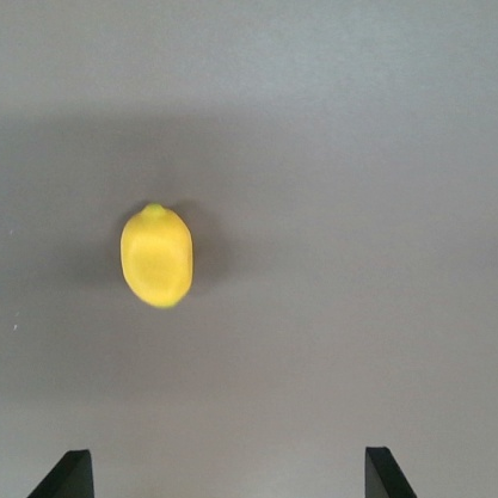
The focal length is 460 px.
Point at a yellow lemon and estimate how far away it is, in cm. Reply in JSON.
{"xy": [157, 244], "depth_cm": 38.1}
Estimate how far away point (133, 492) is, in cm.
54.5
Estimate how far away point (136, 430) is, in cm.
51.0
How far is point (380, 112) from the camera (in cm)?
39.1
